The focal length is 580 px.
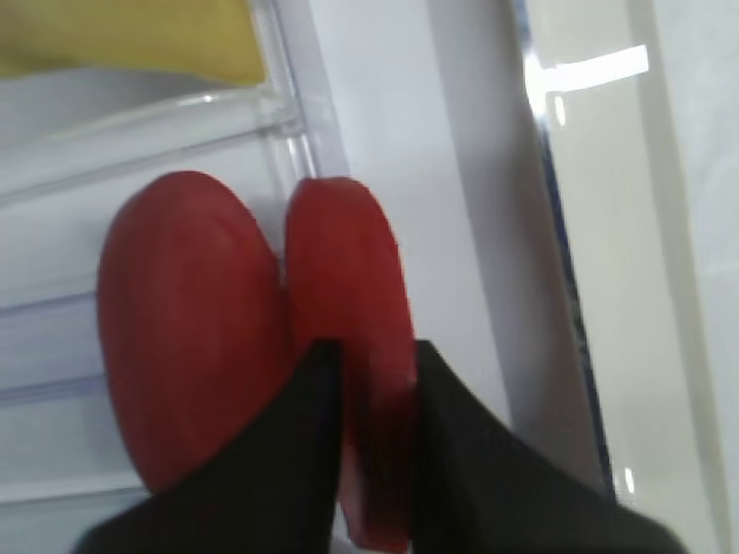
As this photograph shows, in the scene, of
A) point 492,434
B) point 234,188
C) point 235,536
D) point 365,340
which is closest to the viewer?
point 235,536

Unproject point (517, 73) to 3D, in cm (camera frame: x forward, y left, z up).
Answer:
(15.5, -4.0, 5.5)

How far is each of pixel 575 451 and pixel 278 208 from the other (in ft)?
0.38

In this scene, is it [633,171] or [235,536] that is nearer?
[235,536]

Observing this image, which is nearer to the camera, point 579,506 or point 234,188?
point 579,506

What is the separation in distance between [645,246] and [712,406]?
49 millimetres

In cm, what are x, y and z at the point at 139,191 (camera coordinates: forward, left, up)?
(12.1, 4.8, 1.8)

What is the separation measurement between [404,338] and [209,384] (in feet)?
0.15

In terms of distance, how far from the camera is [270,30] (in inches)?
6.40

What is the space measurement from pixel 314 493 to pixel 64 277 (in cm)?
15.8

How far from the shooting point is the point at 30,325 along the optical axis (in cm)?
20.2

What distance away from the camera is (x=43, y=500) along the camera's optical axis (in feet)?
0.71

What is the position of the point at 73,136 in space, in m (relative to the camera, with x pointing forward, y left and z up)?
(0.183, 0.094, 0.045)

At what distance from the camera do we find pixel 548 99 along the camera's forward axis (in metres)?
0.15

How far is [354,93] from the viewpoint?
165 mm

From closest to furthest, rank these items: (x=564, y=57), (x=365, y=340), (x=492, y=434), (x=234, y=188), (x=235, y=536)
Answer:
(x=235, y=536)
(x=492, y=434)
(x=365, y=340)
(x=564, y=57)
(x=234, y=188)

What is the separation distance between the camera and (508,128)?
0.521 feet

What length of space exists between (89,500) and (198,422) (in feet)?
0.42

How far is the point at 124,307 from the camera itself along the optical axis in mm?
105

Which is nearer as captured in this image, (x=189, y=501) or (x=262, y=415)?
(x=189, y=501)

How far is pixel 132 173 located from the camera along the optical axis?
182 millimetres

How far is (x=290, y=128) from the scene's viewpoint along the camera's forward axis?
0.17 m

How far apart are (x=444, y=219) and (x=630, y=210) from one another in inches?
1.95
